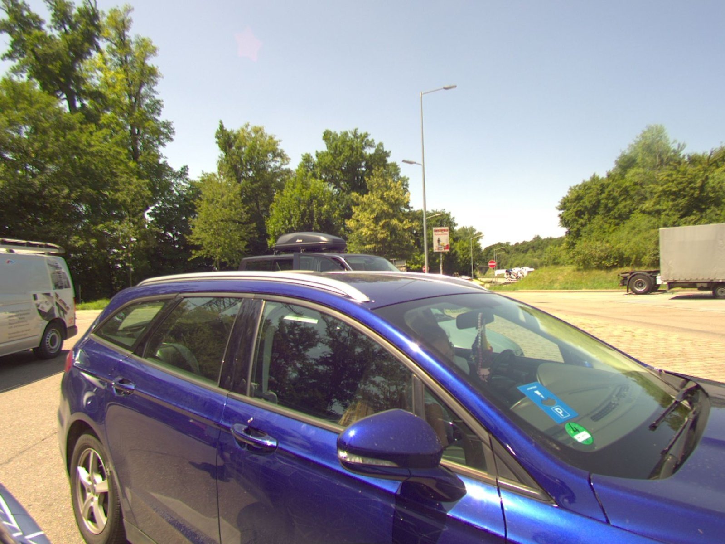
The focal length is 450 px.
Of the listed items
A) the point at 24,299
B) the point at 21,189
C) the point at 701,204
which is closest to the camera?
the point at 24,299

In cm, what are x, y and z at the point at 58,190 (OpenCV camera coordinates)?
(-1706, -443, 2509)

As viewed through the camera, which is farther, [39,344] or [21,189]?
[21,189]

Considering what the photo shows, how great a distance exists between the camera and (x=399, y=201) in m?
24.6

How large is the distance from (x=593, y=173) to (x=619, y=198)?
3.92 metres

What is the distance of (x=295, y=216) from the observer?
34417 millimetres

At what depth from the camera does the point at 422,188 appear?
27158 mm

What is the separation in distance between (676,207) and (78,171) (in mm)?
44007

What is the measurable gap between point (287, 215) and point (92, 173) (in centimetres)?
1308

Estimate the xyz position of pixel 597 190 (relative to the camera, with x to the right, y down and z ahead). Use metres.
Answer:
(23.98, -8.06, 46.48)

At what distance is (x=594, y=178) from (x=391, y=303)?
52.8m

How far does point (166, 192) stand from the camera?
40.3 metres

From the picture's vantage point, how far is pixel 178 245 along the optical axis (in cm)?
3779

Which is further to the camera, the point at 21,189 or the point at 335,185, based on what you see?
the point at 335,185

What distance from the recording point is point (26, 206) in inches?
1013

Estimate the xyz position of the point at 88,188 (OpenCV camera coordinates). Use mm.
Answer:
(-15729, -4654, 25663)

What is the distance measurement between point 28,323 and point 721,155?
168 feet

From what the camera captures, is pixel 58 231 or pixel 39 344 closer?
pixel 39 344

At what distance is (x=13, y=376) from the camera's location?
6880mm

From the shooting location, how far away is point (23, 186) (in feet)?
75.6

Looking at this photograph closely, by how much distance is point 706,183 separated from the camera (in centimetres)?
3568

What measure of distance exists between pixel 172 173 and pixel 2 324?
129ft

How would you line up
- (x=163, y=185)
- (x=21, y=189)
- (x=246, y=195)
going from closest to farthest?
(x=21, y=189) → (x=163, y=185) → (x=246, y=195)
